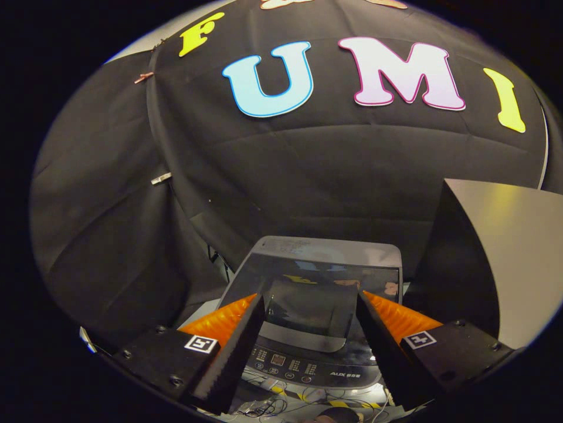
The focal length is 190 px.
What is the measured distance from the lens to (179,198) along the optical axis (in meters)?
0.897

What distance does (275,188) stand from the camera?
0.720 meters

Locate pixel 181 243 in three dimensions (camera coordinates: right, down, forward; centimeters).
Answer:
(-58.2, 19.9, 98.7)

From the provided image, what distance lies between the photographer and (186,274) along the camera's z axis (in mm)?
1070

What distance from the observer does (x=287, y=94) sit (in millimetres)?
489

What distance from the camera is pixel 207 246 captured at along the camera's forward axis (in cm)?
113.2

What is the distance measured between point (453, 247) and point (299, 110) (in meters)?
0.558

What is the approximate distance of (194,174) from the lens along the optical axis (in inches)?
32.86

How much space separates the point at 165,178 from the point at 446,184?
1022 millimetres

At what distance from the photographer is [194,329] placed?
8.5cm

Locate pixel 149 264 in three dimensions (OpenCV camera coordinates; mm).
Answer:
(-738, 307, 827)

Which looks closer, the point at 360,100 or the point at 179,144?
the point at 360,100

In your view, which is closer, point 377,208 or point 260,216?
point 377,208

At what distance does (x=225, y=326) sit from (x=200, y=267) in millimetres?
1200

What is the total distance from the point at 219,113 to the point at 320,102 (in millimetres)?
370

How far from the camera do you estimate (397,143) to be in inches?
17.88

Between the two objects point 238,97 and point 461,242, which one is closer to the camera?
point 461,242
